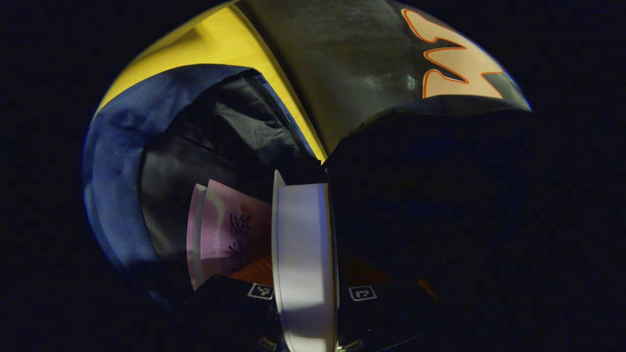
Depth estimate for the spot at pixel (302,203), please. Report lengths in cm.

9.1 cm, roughly.

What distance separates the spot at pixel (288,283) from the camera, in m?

0.069 m.

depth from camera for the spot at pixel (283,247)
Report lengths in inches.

Estimated at 3.1 in.

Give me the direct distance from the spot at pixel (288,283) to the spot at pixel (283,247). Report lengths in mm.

Close to 26 mm.

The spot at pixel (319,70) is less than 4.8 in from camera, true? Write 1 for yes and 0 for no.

0

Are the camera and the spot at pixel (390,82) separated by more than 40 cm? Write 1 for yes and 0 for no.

0

